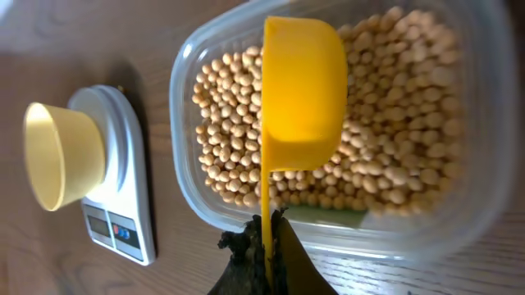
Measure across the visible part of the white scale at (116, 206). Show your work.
True span ≈ 21.9 cm
Opposite edges: (100, 85), (123, 256)
Apparent span = √((123 − 100)² + (256 − 85)²) = 173 px
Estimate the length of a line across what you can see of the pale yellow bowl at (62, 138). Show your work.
True span ≈ 10.2 cm
Opposite edges: (63, 108), (66, 204)
Apparent span = √((66 − 63)² + (204 − 108)²) = 96 px
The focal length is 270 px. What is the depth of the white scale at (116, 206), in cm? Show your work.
Distance from the camera = focal length × true span / apparent span = 270 × 21.9 / 173 = 34.2 cm
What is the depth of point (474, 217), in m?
0.09
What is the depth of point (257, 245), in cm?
7.9
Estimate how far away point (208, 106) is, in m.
0.17
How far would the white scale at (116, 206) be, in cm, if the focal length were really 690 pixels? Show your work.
Distance from the camera = focal length × true span / apparent span = 690 × 21.9 / 173 = 87.3 cm
